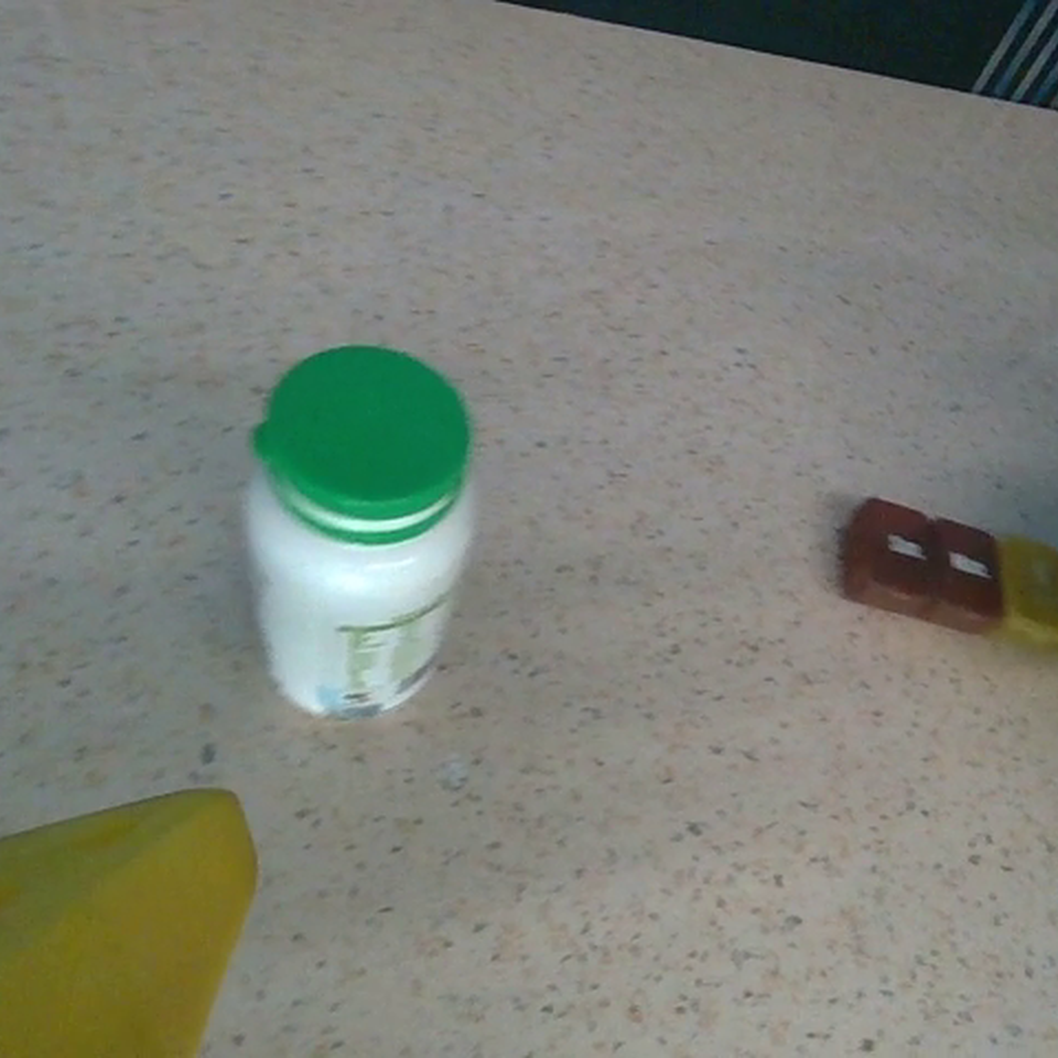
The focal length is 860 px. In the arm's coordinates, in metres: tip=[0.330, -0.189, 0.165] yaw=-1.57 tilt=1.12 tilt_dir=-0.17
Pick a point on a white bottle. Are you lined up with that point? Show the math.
White bottle: at (358, 494)
Spot straight below the gripper: (456, 1004)
Error right in the image ≈ -0.044 m
Error up in the image ≈ 0.071 m
Image right, in the arm's axes = (cos(yaw), sin(yaw)) = (cos(-1.57), sin(-1.57)) = (0.001, -1.000)
Image up, in the arm's axes = (-sin(yaw), cos(yaw)) = (1.000, 0.001)
Move = error right × image right + error up × image up = -0.044 × (0.001, -1.000) + 0.071 × (1.000, 0.001) = (0.071, 0.044) m
Goal = tip + move = (0.330, -0.189) + (0.071, 0.044) = (0.401, -0.145) m
Length of the move = √(0.071² + 0.044²) = 0.084 m
Lined up (within 0.02 m)? 0.084 ≥ 0.02, so no
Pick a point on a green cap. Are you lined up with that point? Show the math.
Green cap: at (364, 435)
Spot straight below the gripper: (456, 1004)
Error right in the image ≈ -0.046 m
Error up in the image ≈ 0.084 m
Image right, in the arm's axes = (cos(yaw), sin(yaw)) = (cos(-1.57), sin(-1.57)) = (0.001, -1.000)
Image up, in the arm's axes = (-sin(yaw), cos(yaw)) = (1.000, 0.001)
Move = error right × image right + error up × image up = -0.046 × (0.001, -1.000) + 0.084 × (1.000, 0.001) = (0.084, 0.046) m
Goal = tip + move = (0.330, -0.189) + (0.084, 0.046) = (0.414, -0.143) m
Length of the move = √(0.084² + 0.046²) = 0.096 m
Lined up (within 0.02 m)? 0.096 ≥ 0.02, so no
